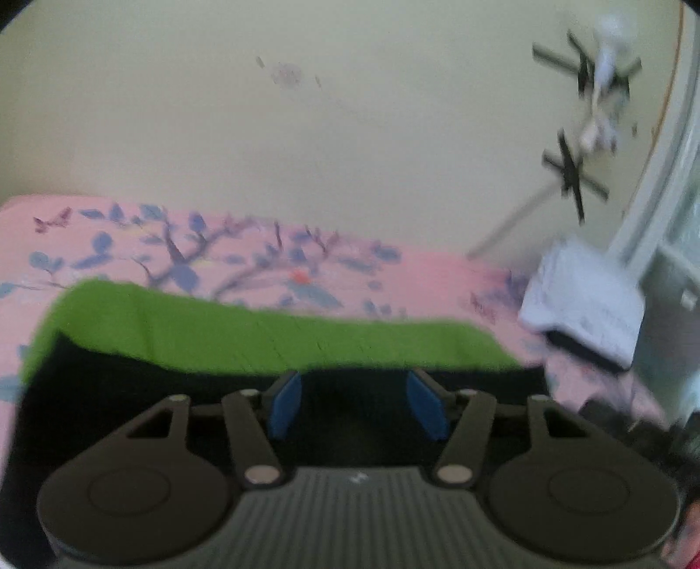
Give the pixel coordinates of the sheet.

429,280

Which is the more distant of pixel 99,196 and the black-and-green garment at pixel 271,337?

It's pixel 99,196.

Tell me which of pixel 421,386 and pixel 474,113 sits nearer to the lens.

Pixel 421,386, by the look of it.

